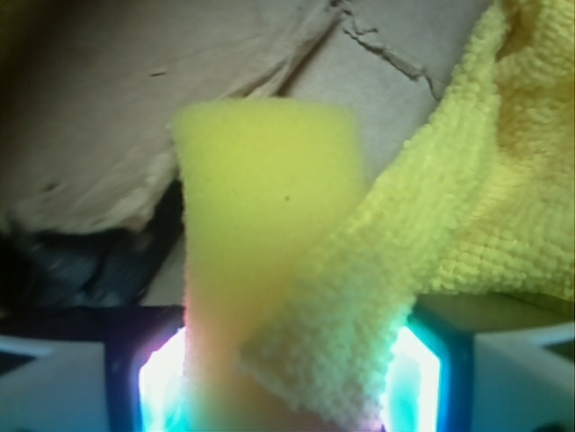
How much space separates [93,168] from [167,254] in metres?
0.031

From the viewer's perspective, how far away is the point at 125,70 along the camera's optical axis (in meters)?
0.076

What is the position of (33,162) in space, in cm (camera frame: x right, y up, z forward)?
(-6.7, 1.6, 7.8)

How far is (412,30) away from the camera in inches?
2.71

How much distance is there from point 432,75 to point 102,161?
0.085 m

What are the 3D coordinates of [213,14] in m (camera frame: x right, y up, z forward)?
(-0.016, 0.053, 0.074)

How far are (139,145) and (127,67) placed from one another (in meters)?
0.022

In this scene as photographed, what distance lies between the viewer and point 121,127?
0.247 feet

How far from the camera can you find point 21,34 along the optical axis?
3.22 inches

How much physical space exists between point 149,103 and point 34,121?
0.037m

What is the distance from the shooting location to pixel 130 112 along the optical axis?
2.96 inches

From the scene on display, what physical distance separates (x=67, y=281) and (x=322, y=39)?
9.0cm

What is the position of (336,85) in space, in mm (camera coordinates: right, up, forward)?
(15, 32, 70)

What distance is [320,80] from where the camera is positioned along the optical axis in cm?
7.0

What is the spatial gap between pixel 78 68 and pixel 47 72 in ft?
0.037

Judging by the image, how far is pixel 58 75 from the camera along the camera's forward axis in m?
0.079

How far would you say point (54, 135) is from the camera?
0.256 feet

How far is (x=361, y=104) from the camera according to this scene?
2.73 inches
